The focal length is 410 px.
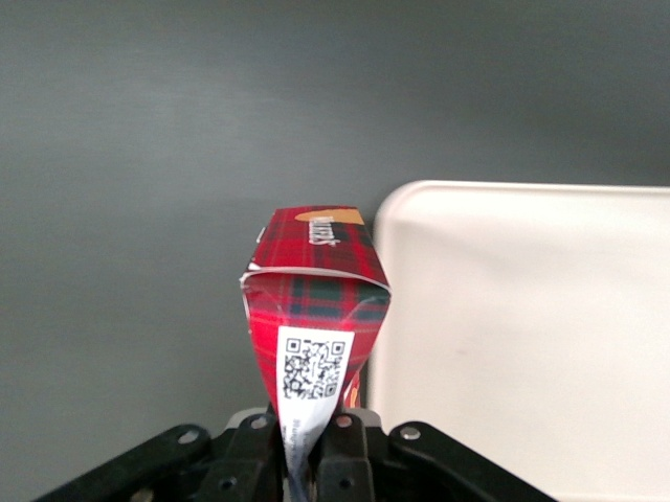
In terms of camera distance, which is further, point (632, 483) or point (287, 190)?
point (632, 483)

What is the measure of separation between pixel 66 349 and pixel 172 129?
19.2 centimetres

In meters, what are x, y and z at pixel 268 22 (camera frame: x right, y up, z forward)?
(-0.045, 0.151, 0.261)

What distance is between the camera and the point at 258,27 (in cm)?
26.2

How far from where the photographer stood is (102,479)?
0.303 feet

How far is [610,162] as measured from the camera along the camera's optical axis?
0.277m

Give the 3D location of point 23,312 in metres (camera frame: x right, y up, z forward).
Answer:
(-0.240, -0.043, 0.308)

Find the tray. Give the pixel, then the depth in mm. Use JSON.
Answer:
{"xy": [522, 335], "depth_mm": 303}

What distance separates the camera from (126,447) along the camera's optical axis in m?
0.333

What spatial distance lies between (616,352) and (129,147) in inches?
15.18

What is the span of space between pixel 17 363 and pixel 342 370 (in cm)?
33.4

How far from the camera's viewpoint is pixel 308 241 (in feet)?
0.412

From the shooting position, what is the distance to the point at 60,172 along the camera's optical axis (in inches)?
11.17

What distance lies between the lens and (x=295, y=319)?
10.2 centimetres

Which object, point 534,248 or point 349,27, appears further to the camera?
point 534,248

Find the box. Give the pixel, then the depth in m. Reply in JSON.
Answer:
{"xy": [316, 298], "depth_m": 0.103}

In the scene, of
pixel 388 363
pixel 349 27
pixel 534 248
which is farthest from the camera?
pixel 388 363

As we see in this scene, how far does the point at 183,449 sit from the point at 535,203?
0.872 feet

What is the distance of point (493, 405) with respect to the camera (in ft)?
1.038
